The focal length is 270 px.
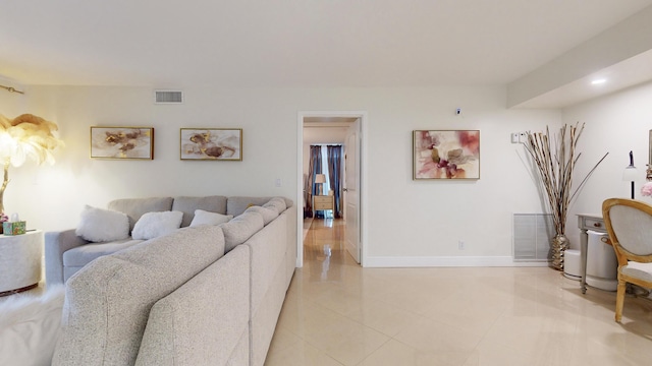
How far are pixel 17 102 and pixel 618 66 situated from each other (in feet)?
21.3

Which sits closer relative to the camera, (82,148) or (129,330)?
(129,330)

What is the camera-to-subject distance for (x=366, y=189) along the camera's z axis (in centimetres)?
364

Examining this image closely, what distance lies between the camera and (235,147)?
3582mm

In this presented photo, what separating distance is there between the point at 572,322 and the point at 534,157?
7.09ft

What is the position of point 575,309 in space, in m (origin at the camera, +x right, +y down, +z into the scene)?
(2.23, 1.14, 2.44)

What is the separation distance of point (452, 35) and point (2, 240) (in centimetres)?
463

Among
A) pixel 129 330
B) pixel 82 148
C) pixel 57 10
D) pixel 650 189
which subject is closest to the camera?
pixel 129 330

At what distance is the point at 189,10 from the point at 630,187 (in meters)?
4.52

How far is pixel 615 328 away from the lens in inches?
83.6

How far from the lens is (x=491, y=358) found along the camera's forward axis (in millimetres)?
1786

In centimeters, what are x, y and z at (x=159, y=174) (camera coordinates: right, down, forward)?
(-221, -11, 361)

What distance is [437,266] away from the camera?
11.7 feet

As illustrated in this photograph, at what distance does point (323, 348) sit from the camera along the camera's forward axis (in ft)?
6.22

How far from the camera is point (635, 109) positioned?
281 cm

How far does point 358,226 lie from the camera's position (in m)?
3.75

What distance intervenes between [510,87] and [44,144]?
5686 mm

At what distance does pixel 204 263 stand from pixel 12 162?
11.2ft

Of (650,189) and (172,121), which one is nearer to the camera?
(650,189)

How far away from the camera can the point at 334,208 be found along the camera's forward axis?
27.2 feet

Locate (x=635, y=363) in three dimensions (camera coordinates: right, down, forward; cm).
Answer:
(197, 115, 173)

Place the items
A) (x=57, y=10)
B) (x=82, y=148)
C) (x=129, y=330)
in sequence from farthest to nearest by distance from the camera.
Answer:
(x=82, y=148) > (x=57, y=10) > (x=129, y=330)
